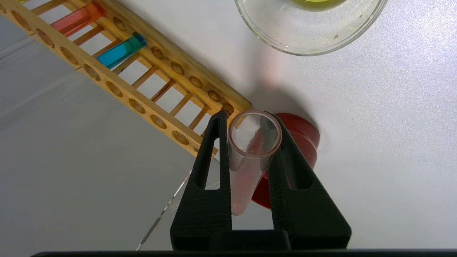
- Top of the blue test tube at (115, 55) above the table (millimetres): 69
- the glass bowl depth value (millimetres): 184
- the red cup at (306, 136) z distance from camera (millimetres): 245
